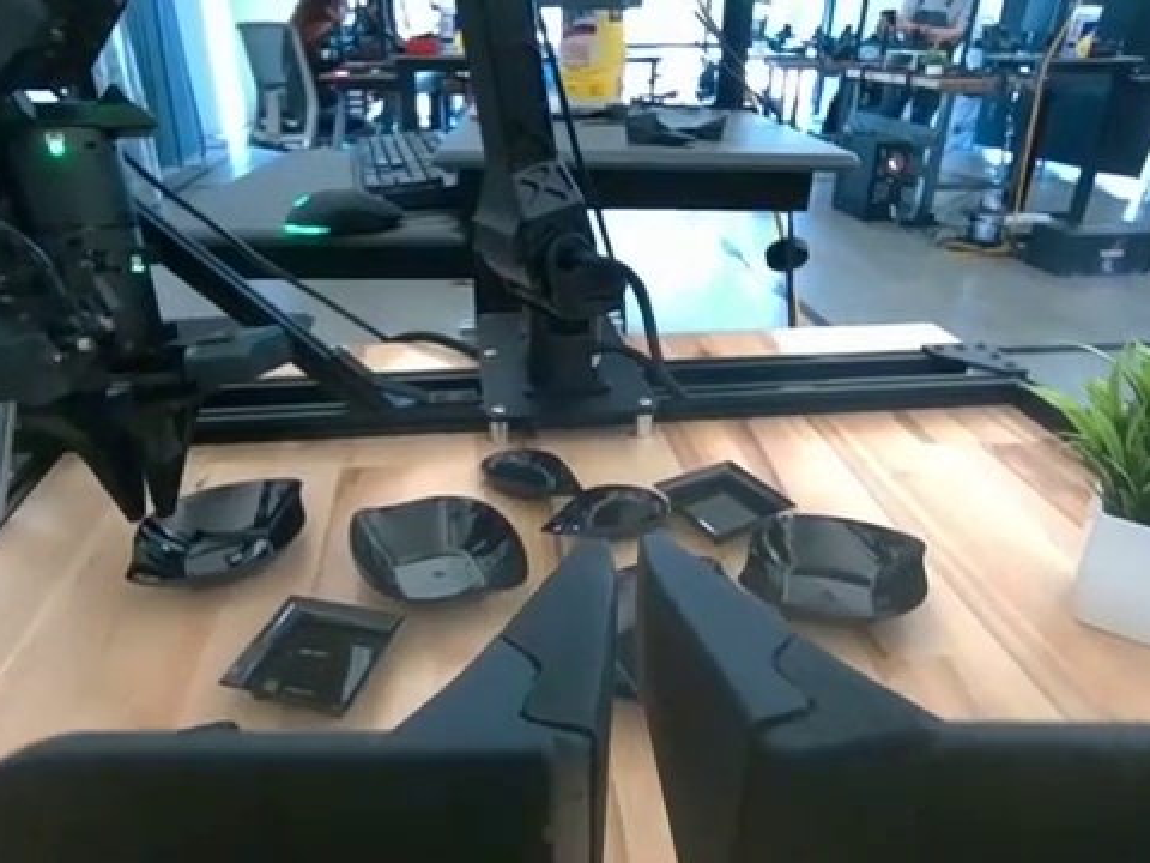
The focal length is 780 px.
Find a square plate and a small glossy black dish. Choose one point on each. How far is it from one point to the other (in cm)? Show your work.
Square plate: at (722, 499), depth ~ 47.9 cm
Small glossy black dish: at (434, 547), depth ~ 42.3 cm
Difference across the image ~ 17.0 cm
Depth difference = 47.9 - 42.3 = 5.6 cm
Total distance = sqrt(difference across the image**2 + depth difference**2) = sqrt(17.0**2 + 5.6**2) = 17.9 cm
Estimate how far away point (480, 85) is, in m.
0.479
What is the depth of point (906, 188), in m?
4.561
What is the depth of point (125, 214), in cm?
37.6
